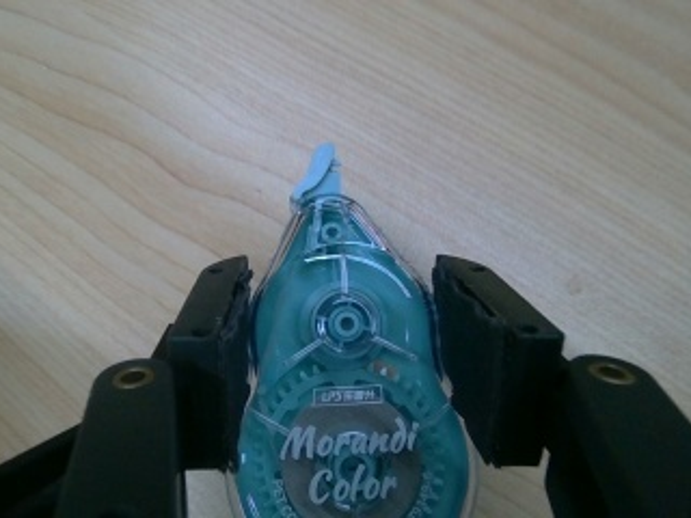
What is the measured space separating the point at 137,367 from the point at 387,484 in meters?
0.05

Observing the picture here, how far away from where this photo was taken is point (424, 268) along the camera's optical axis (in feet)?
0.48

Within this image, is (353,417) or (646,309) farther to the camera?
(646,309)

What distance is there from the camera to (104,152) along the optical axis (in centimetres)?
14.9

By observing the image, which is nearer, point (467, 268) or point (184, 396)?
point (184, 396)

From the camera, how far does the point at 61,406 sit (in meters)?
0.13

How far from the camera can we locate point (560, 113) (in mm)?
165

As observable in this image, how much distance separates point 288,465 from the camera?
0.08 m

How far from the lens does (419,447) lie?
0.09 metres

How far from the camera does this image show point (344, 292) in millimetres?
90

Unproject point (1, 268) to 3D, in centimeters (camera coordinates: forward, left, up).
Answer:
(13.5, 10.7, -0.3)

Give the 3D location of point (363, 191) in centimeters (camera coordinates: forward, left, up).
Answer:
(15.2, -0.6, 2.2)

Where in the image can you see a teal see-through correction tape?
(342, 357)

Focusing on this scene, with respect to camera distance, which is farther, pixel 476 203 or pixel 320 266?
pixel 476 203

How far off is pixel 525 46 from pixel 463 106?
35 millimetres

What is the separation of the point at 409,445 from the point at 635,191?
122 mm

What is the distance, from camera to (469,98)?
164mm
